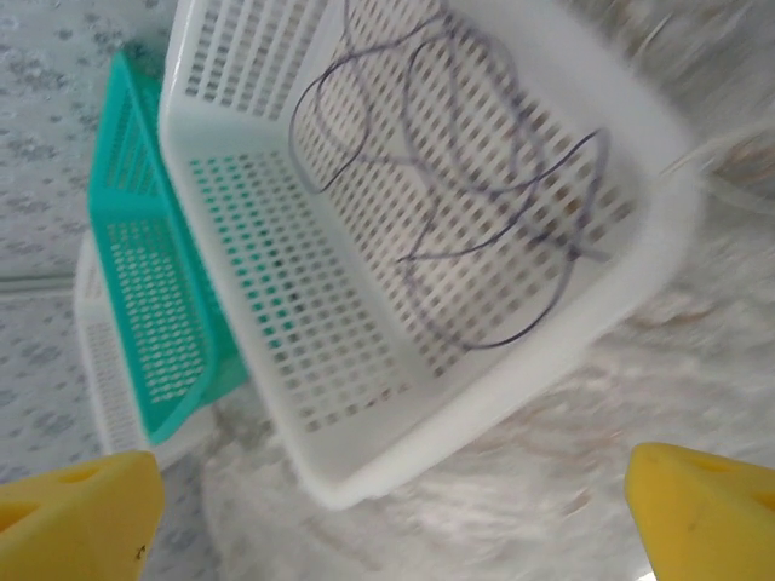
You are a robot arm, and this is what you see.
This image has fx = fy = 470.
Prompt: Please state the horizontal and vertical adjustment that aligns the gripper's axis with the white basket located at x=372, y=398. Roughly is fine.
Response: Move 1 cm left and 13 cm down.

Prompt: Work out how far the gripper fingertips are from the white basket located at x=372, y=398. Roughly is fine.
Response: Distance is 23 cm.

